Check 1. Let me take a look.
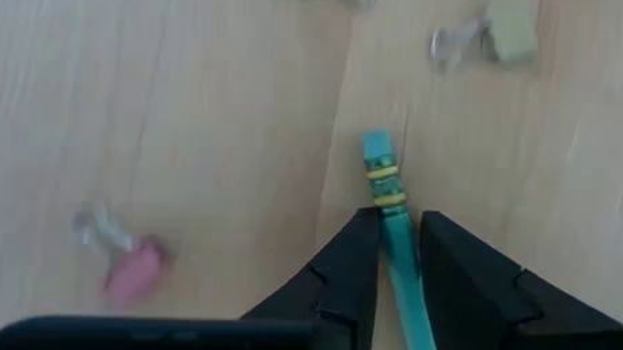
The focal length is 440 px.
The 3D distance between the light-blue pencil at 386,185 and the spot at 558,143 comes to 1.4 inches.
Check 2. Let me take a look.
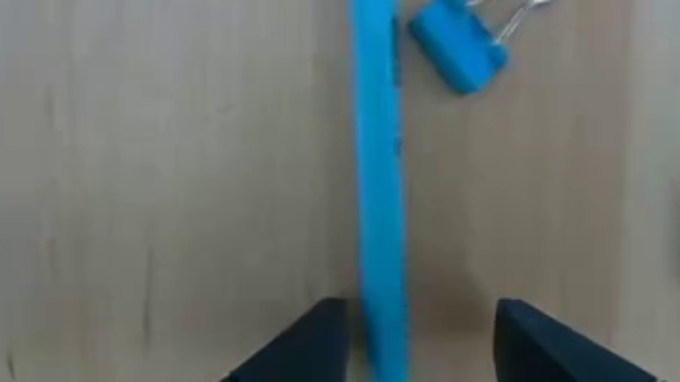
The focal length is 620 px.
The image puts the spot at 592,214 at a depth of 4.2 inches.
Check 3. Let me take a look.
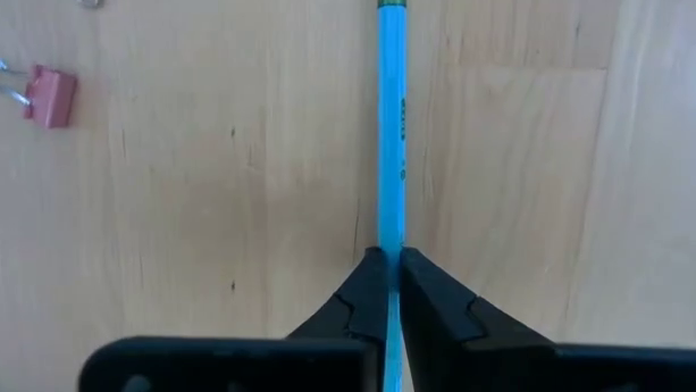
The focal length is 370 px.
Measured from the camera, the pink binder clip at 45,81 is 3.8 inches away.
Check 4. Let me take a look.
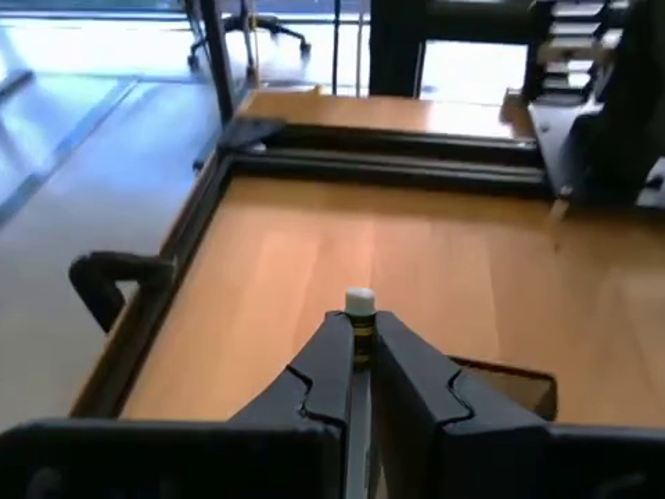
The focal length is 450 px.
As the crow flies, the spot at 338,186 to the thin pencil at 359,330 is 13.6 inches.
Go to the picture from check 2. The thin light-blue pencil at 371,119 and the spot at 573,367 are 1.9 inches apart.
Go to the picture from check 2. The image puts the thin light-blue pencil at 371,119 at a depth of 4.0 inches.
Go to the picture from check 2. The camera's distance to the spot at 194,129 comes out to 4.0 inches.
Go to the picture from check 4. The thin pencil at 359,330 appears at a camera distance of 3.8 inches.
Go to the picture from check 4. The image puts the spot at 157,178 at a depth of 70.2 inches.
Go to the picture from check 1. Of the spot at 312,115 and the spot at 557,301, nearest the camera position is the spot at 557,301.
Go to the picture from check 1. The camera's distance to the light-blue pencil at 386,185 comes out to 3.1 inches.
